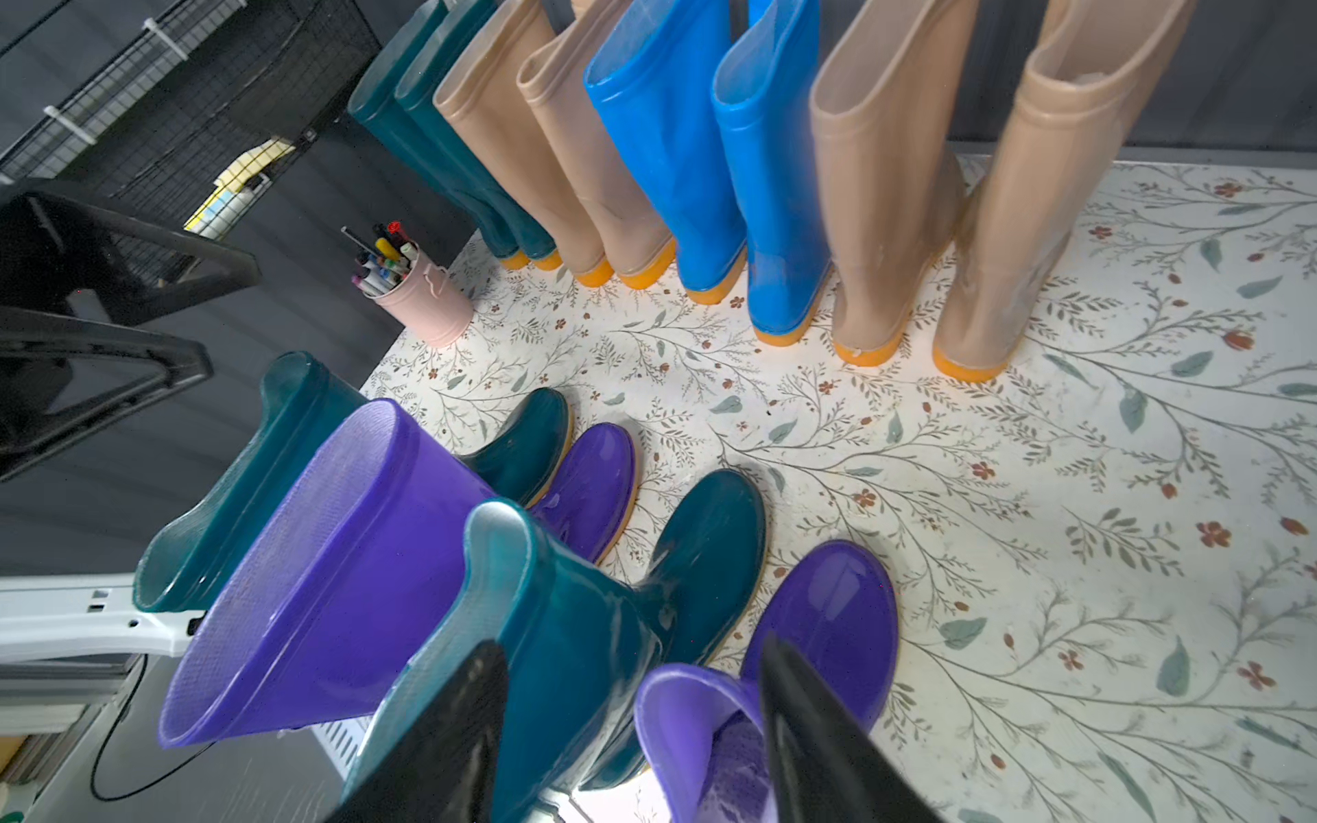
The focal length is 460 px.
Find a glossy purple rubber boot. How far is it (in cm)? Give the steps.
Position in the image: (583, 509)
Edge pixels: (561, 465), (630, 511)
Apparent size = sqrt((630 - 561)^2 + (511 - 465)^2) = 83 px
Physical size ≈ 8.4 cm
Depth = focal length * physical size / apparent size = 460 * 8.4 / 83 = 46.6 cm
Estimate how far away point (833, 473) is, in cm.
41.2
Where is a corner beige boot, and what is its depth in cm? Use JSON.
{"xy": [1095, 66], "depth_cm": 18.8}
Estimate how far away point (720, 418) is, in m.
0.476
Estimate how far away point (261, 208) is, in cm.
60.8
